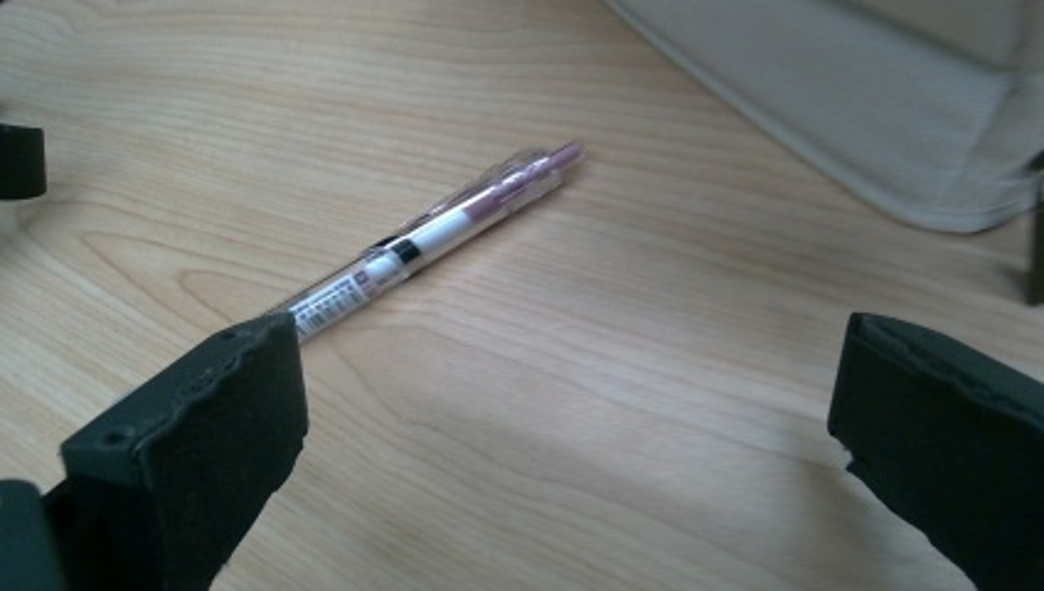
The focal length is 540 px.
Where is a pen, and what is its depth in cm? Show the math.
Location: (432, 232)
Endpoints: (421, 217), (445, 257)
Apparent size = √((445 - 421)² + (257 - 217)²) = 47 px
Real size ≈ 1.2 cm
Distance from the camera = focal length · real size / apparent size = 540 · 1.2 / 47 = 13.8 cm
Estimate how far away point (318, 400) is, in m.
0.127
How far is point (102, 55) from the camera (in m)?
0.241
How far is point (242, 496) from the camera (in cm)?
6.8
